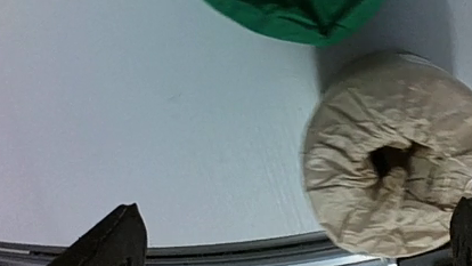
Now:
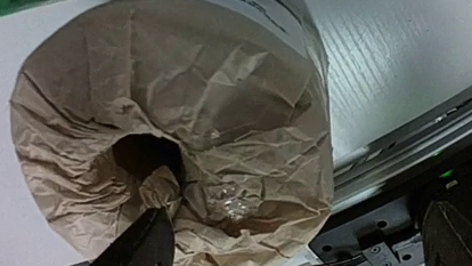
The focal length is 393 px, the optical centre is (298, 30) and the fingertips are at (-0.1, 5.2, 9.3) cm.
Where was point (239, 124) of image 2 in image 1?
[471, 146]
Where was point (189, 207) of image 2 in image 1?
[411, 193]
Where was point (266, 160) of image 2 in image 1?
out of view
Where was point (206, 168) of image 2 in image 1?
[446, 167]
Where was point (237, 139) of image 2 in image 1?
[468, 154]
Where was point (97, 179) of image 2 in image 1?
[364, 166]
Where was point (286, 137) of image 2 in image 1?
out of view
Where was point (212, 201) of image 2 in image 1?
[436, 188]
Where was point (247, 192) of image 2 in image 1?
[459, 185]
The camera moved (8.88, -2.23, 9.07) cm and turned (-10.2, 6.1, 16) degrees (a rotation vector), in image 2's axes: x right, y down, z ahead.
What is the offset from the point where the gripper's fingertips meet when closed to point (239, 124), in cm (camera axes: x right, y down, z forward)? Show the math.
In image 1: (471, 146)
Lens distortion: too large to triangulate
Estimated depth ≈ 9.7 cm
Right of the camera = (x - centre x) * depth / focal length = (239 - 298) * 9.7 / 393 = -1.5 cm
Down from the camera = (y - centre y) * depth / focal length = (124 - 30) * 9.7 / 393 = 2.3 cm
From the fingertips = (right, down, depth) - fingertips = (-1.5, 2.3, 9.7) - (-0.1, 5.2, 9.3) = (-1.4, -2.9, 0.4) cm
Would the fingertips close on that exact spot? no
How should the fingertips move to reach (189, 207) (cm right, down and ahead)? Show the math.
In image 1: (411, 193)
Lens distortion: too large to triangulate
Estimated depth ≈ 10.7 cm
Right of the camera ≈ -3.3 cm
Down from the camera ≈ 5.3 cm
From the fingertips = (right, down, depth) - fingertips = (-3.3, 5.3, 10.7) - (-0.1, 5.2, 9.3) = (-3.2, 0.1, 1.4) cm
Would the fingertips close on that exact spot? maybe
